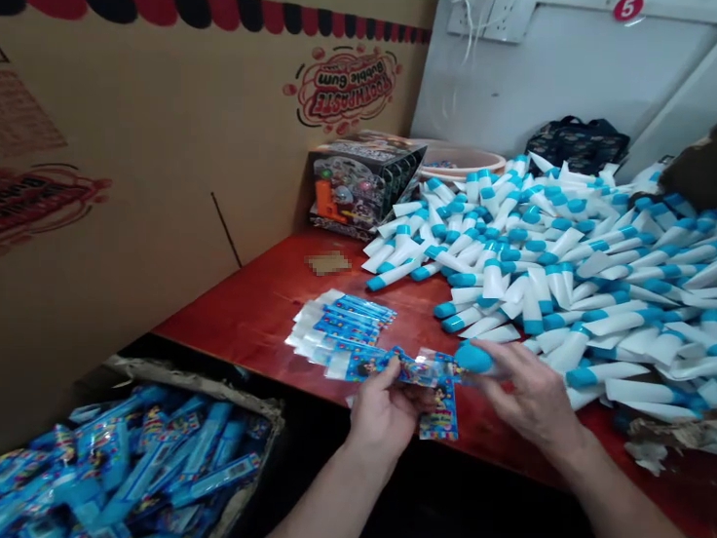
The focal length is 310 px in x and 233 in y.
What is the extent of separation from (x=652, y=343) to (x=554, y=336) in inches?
5.04

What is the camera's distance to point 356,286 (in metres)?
0.534

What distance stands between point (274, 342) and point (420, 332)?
8.20 inches

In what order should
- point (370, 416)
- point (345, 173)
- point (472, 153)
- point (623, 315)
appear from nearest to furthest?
point (370, 416) < point (623, 315) < point (345, 173) < point (472, 153)

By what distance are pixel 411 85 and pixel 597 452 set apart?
992mm

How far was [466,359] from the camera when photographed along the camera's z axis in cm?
28.9

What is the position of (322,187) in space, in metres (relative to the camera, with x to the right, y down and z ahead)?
(-0.063, -0.202, 0.586)

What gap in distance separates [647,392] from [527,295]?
20.6 centimetres

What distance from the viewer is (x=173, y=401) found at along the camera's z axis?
0.543m

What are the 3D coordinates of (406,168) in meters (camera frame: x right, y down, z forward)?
(0.096, -0.262, 0.588)

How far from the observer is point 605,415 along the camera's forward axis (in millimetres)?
353

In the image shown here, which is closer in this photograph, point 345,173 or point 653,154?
point 345,173

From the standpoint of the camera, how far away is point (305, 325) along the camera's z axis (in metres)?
0.463

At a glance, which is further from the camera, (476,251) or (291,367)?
(476,251)

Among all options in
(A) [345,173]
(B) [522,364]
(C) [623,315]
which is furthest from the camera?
(A) [345,173]

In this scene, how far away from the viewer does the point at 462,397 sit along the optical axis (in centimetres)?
38.2

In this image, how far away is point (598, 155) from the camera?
64.3 cm

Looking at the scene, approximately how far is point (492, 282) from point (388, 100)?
0.604 metres

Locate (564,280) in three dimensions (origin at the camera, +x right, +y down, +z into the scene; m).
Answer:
(0.348, 0.027, 0.472)

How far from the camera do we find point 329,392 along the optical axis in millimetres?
393

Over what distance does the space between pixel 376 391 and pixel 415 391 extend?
0.061 metres

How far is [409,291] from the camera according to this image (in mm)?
528

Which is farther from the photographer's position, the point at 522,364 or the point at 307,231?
the point at 307,231
